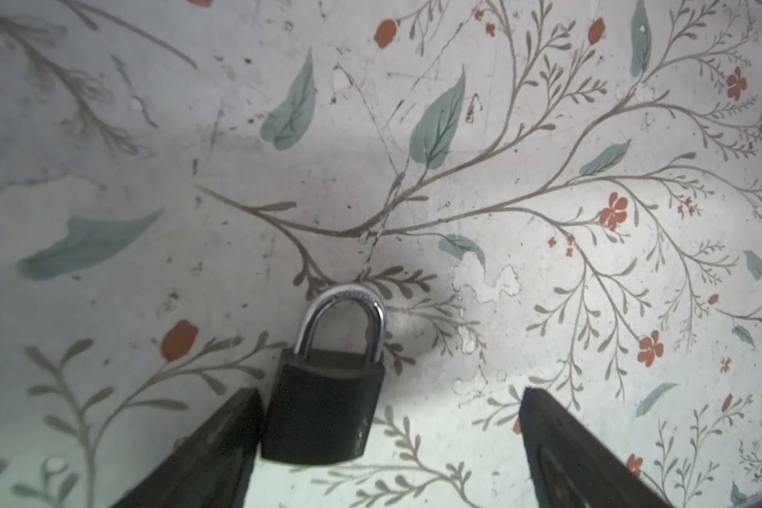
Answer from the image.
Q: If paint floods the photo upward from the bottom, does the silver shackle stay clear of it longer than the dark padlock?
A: yes
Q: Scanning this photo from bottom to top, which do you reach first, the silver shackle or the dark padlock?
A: the dark padlock
